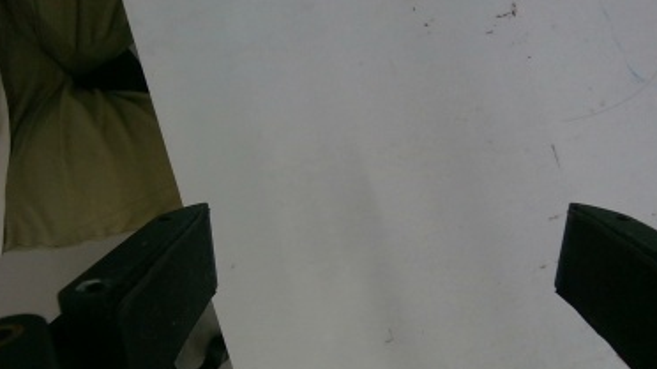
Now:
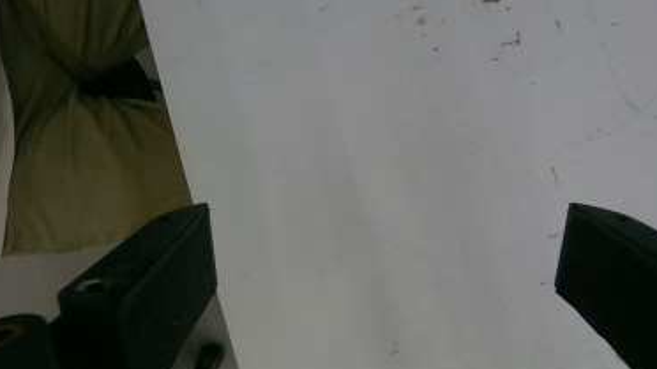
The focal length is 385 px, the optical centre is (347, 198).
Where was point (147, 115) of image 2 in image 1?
[141, 107]
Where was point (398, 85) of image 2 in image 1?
[387, 64]
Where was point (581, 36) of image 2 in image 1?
[582, 4]
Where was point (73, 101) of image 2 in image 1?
[66, 95]
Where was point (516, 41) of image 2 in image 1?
[512, 12]
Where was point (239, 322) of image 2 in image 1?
[230, 312]
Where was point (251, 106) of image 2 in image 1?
[236, 91]
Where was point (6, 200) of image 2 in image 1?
[3, 195]
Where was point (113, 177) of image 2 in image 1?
[108, 170]
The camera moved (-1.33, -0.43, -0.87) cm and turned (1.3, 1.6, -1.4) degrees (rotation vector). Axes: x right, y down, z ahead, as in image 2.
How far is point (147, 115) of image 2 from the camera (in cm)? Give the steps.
Same point in image 1: (141, 107)
Lens distortion: small
Corrected for the turn = (141, 107) rotated by (-1.3, -1.6, 1.4) degrees = (130, 110)
Disparity in x = 130 − 147 = -17 px
Pixels from centre = 130 − 347 = -217 px
Depth = (focal length × move right − pixels from centre × move ahead) / disparity = (385 × (-1.33) − (-217) × (-0.87)) / (-17) = (-512.05 − 188.79) / (-17) = -700.84 / (-17) = 41.2 cm
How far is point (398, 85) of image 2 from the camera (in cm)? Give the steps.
Same point in image 1: (387, 64)
Lens distortion: small
Corrected for the turn = (387, 64) rotated by (-1.3, -1.6, 1.4) degrees = (379, 75)
Disparity in x = 379 − 398 = -19 px
Pixels from centre = 379 − 347 = 32 px
Depth = (focal length × move right − pixels from centre × move ahead) / disparity = (385 × (-1.33) − 32 × (-0.87)) / (-19) = (-512.05 − (-27.84)) / (-19) = -484.21 / (-19) = 25.5 cm
